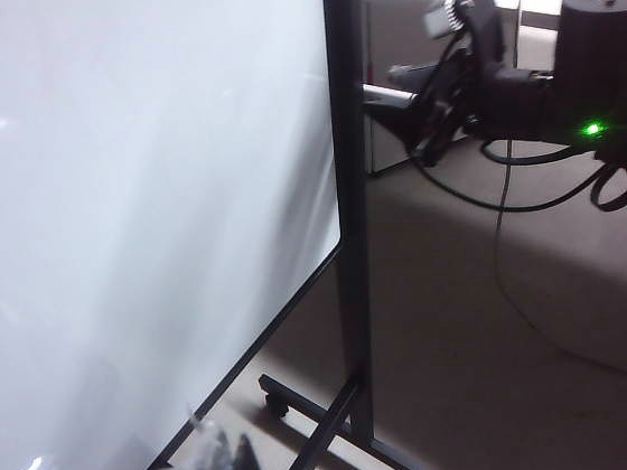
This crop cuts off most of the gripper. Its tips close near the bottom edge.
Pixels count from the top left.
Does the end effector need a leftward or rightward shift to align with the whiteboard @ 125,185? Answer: Left
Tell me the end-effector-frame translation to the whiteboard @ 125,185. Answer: Left by 89 mm, down by 40 mm, forward by 235 mm
